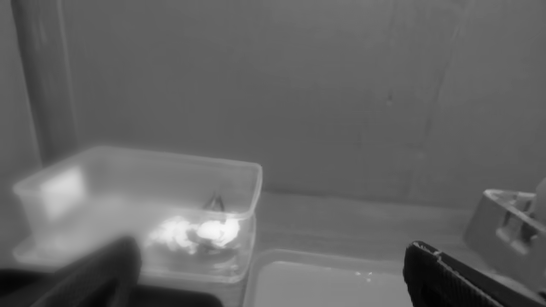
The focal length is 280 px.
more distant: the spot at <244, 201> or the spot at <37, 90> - The spot at <37, 90>.
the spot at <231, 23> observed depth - 54.8 cm.
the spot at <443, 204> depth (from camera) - 66.3 cm.
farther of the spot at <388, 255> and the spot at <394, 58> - The spot at <394, 58>.
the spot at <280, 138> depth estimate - 61.7 cm.
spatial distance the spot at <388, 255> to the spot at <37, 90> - 78.6 cm.
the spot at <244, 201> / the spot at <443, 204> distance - 48.6 cm.
